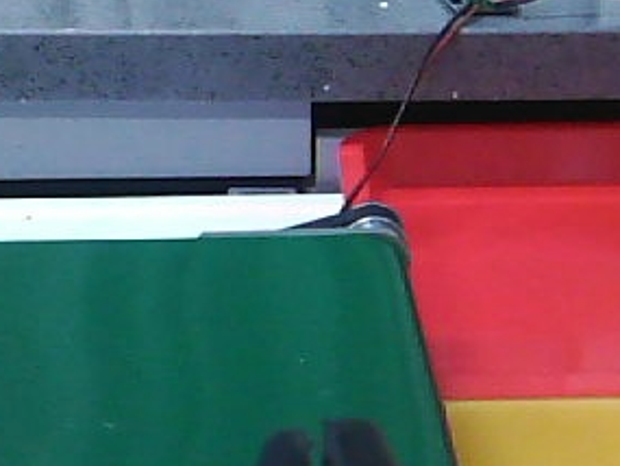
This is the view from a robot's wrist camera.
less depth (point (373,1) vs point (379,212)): point (379,212)
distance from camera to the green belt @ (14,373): 32.7 cm
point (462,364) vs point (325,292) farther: point (462,364)
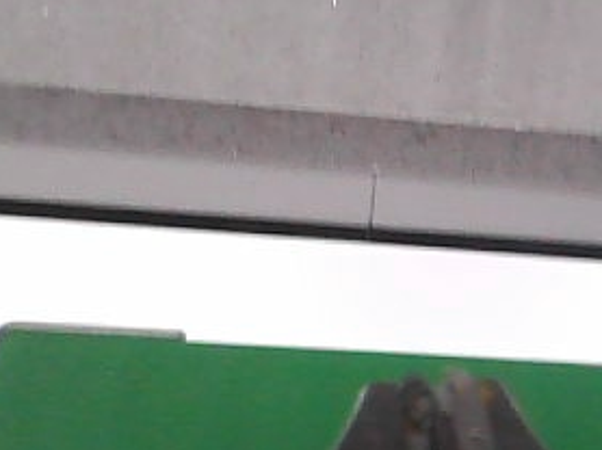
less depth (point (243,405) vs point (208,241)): point (243,405)
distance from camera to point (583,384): 45.2 cm
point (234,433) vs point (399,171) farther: point (399,171)
